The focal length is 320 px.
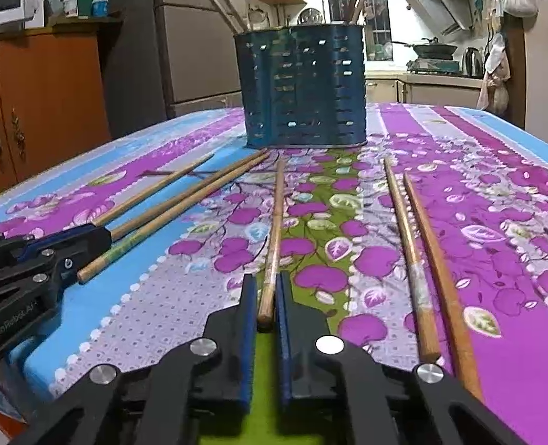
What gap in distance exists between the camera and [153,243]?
18.8 cm

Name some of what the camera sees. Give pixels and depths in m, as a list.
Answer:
- orange cabinet (1,112): 0.601 m
- blue perforated utensil holder (307,85): 0.321 m

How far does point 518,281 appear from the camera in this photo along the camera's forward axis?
0.120 m

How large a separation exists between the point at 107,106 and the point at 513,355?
4.363ft

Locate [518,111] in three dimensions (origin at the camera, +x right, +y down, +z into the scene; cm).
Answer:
(113.8, -49.5, 111.0)

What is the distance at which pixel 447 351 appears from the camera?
97 millimetres

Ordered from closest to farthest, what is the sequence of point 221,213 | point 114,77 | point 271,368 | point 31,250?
point 271,368 → point 31,250 → point 221,213 → point 114,77

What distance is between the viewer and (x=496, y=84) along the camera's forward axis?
3.760 feet

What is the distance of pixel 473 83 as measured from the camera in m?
1.347

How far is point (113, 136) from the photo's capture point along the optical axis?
112.4 cm

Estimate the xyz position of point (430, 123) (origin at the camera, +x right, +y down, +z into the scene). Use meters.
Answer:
(0.256, -0.159, 0.465)

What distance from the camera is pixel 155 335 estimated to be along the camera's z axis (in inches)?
4.67

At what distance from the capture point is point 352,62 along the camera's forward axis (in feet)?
1.000

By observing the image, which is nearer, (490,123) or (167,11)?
(490,123)

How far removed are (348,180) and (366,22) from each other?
3.662 m

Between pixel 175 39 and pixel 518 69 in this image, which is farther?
pixel 518 69

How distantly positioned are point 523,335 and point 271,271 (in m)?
0.113

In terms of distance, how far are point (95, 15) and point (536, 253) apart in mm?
1224
